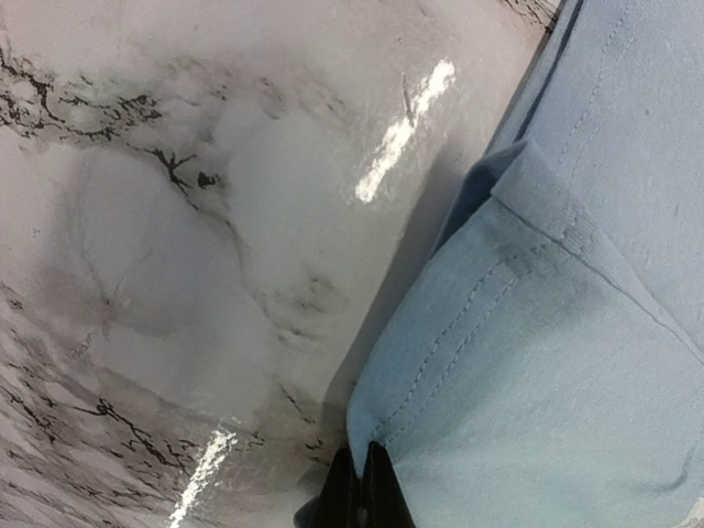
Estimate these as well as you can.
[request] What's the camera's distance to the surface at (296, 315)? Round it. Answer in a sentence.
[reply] The z-distance from the camera to the surface at (296, 315) is 3in.
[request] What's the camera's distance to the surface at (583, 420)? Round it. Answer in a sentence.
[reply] The z-distance from the camera to the surface at (583, 420) is 5in.
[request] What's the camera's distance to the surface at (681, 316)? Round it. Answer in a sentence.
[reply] The z-distance from the camera to the surface at (681, 316) is 5in.
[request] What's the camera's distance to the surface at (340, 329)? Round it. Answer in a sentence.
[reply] The z-distance from the camera to the surface at (340, 329) is 3in.
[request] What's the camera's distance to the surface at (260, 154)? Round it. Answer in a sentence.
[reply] The z-distance from the camera to the surface at (260, 154) is 3in.
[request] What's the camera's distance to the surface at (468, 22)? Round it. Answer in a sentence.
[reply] The z-distance from the camera to the surface at (468, 22) is 3in.
